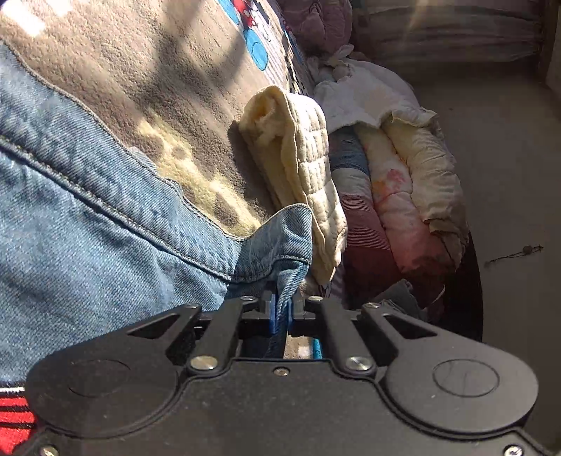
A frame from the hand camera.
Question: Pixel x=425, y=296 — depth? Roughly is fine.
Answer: 0.62 m

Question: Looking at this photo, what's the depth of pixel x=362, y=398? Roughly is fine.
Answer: 0.05 m

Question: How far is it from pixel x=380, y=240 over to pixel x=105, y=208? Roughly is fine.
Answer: 0.59 m

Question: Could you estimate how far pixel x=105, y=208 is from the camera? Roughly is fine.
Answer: 0.08 m

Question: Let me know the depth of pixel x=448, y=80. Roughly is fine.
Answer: 1.29 m

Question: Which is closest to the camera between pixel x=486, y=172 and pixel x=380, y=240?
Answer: pixel x=380, y=240

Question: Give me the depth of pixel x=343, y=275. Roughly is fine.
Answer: 0.53 m

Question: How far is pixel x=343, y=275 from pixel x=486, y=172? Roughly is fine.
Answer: 1.16 m

